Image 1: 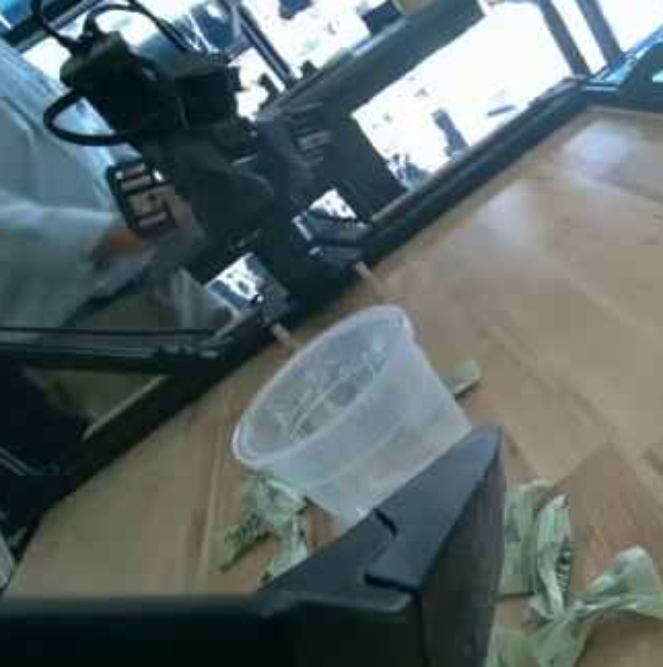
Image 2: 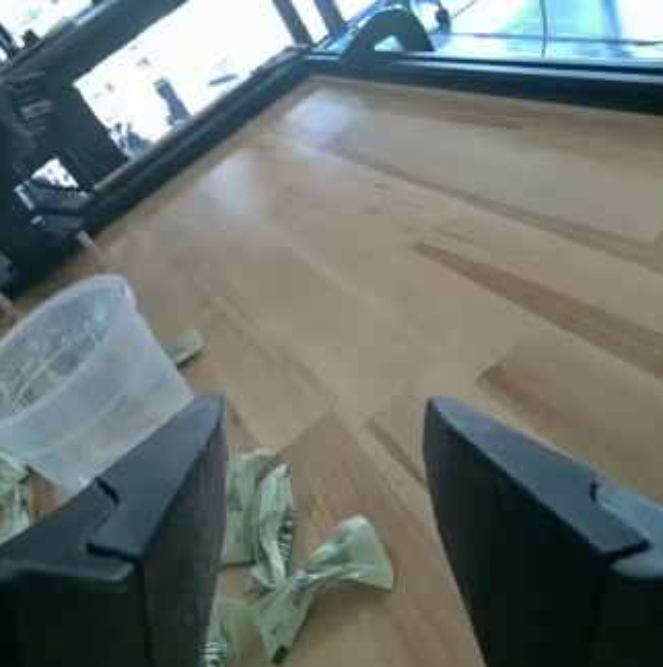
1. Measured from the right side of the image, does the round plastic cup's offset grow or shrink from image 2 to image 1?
Shrink.
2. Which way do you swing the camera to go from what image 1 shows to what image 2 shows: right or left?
Right.
